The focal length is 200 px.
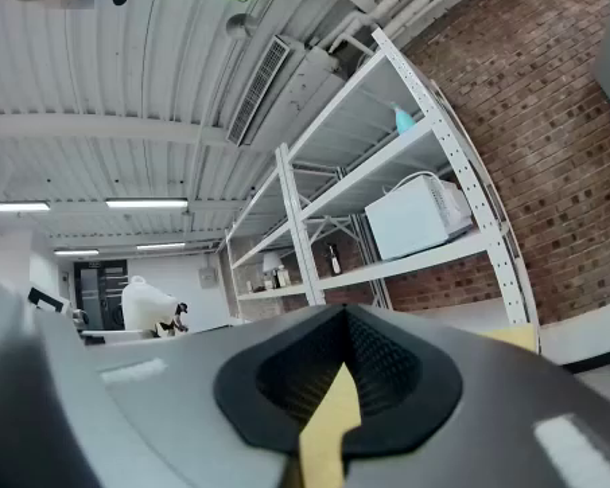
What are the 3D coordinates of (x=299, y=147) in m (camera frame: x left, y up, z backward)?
(0.048, 0.563, -1.107)

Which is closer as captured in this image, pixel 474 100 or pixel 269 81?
pixel 474 100

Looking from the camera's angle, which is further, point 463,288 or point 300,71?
point 300,71

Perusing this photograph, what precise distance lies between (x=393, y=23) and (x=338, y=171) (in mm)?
1215

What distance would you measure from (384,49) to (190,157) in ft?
8.542

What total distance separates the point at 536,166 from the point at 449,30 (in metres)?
1.110

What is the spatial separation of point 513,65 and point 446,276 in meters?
1.378

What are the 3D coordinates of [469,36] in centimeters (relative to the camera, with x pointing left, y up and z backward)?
(-97.5, 127.7, -56.9)

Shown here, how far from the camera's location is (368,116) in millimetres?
968

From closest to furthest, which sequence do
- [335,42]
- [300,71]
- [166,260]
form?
[335,42] < [300,71] < [166,260]

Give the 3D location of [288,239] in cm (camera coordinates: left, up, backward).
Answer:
(14.0, 3.3, -177.6)

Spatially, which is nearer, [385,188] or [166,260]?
[385,188]

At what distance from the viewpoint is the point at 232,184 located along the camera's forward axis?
334.7cm

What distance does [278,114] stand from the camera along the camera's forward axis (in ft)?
5.380

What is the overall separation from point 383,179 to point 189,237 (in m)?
5.269

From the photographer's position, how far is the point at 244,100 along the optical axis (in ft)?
4.884

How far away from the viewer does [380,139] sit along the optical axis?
1.224 m

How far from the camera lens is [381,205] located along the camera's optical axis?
0.728 meters

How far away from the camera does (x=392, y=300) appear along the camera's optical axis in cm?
151.4

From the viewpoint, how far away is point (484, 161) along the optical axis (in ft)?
2.571

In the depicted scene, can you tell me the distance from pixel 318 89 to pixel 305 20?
1.892 feet

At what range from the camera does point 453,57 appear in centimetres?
71.0

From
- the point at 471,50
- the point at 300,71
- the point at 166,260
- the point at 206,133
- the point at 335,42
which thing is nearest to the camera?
the point at 471,50
